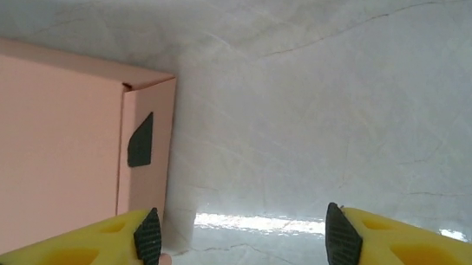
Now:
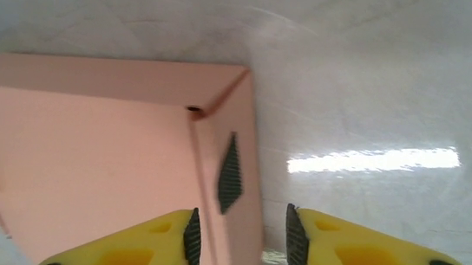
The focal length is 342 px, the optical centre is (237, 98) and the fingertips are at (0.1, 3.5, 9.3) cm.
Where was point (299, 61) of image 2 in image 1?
[230, 74]
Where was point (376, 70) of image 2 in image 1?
[280, 87]
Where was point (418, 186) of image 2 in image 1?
[302, 179]
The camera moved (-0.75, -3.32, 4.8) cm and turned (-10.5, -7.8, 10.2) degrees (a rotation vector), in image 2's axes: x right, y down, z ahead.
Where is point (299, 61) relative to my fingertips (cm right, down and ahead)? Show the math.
Same point in image 1: (230, 74)
Lens distortion: small
With the camera's turn undone = (230, 74) rotated by (10.5, 7.8, -10.2) degrees = (267, 7)
Disparity in y = 7 - 61 = -54 px
Pixels from centre = 7 - 98 = -91 px
Depth = (focal length * move down - pixels from centre * move ahead) / disparity = (342 * (-3.32) - (-91) * 4.8) / (-54) = (-1135.44 - (-436.8)) / (-54) = -698.64 / (-54) = 12.9 cm
Right of the camera = (x - centre x) * depth / focal length = (299 - 237) * 12.9 / 342 = 2.3 cm
Down from the camera = (y - centre y) * depth / focal length = (61 - 98) * 12.9 / 342 = -1.4 cm
From the fingertips = (right, down, depth) - fingertips = (2.3, -1.4, 12.9) - (0.1, 3.5, 9.3) = (2.2, -4.9, 3.6) cm
Between the fingers? no
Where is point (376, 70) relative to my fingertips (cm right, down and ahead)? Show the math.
Same point in image 1: (280, 87)
Lens distortion: small
With the camera's turn undone = (280, 87) rotated by (10.5, 7.8, -10.2) degrees = (321, 10)
Disparity in y = 10 - 70 = -60 px
Pixels from centre = 10 - 98 = -88 px
Depth = (focal length * move down - pixels from centre * move ahead) / disparity = (342 * (-3.32) - (-88) * 4.8) / (-60) = (-1135.44 - (-422.4)) / (-60) = -713.04 / (-60) = 11.9 cm
Right of the camera = (x - centre x) * depth / focal length = (376 - 237) * 11.9 / 342 = 4.8 cm
Down from the camera = (y - centre y) * depth / focal length = (70 - 98) * 11.9 / 342 = -1.0 cm
From the fingertips = (right, down, depth) - fingertips = (4.8, -1.0, 11.9) - (0.1, 3.5, 9.3) = (4.7, -4.5, 2.6) cm
Between the fingers? no
